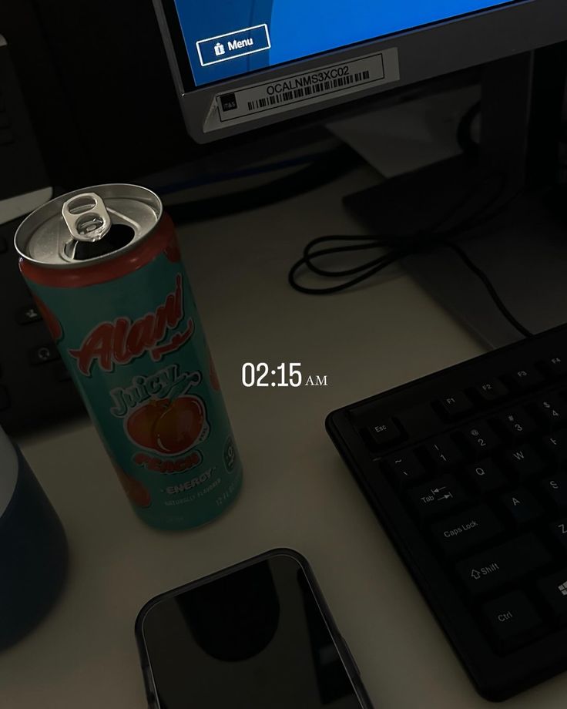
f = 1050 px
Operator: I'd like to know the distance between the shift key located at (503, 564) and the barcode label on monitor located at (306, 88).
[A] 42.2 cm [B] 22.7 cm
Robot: [B]
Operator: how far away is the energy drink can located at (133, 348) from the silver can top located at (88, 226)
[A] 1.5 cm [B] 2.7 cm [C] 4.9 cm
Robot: [C]
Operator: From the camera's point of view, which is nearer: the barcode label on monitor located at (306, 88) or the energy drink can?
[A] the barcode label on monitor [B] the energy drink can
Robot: [B]
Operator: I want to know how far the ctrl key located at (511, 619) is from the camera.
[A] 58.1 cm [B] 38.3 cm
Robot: [B]
